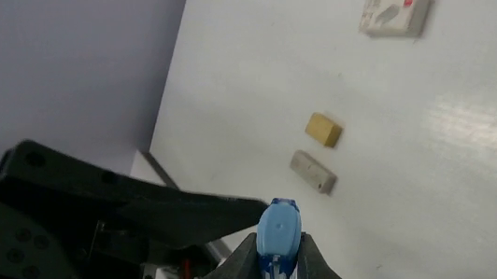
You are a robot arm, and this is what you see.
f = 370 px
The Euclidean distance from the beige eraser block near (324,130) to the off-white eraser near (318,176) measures 43 millimeters.
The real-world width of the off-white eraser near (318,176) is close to 22 millimeters.
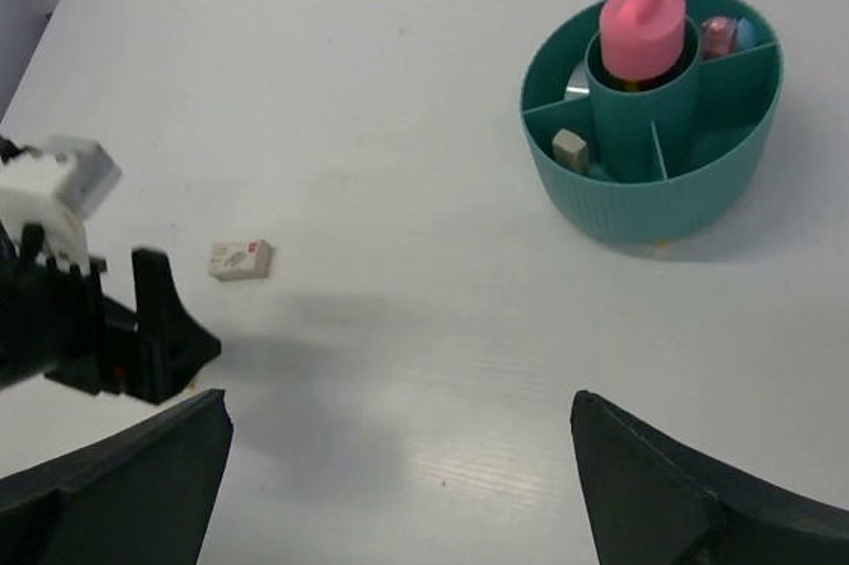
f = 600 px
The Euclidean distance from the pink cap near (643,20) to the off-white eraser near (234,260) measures 373 millimeters.
